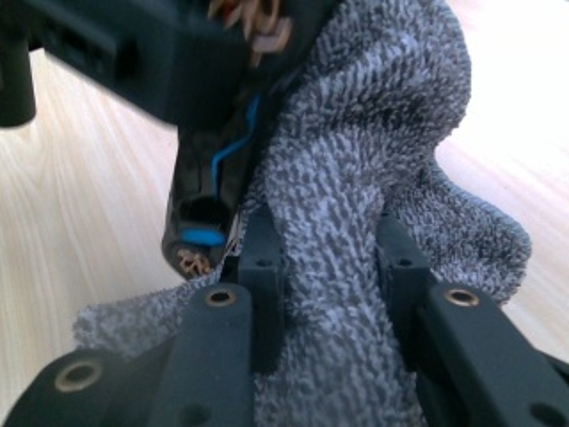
1. Need to know if point (509, 36) is further from the camera than point (313, 194). Write 1 for yes and 0 for no.
1
2. Need to know if point (388, 289) is further from the camera than point (207, 257). Write 1 for yes and 0 for no.
0
3. How far is point (246, 89) from me, looking through this camera (centimeters)? Just the number.
8.1
4. What's the depth to point (368, 333) (centimeters)? Just the number.
7.2
5. How far from the camera would you say point (192, 52) is (centimeters)? Just the number.
6.9
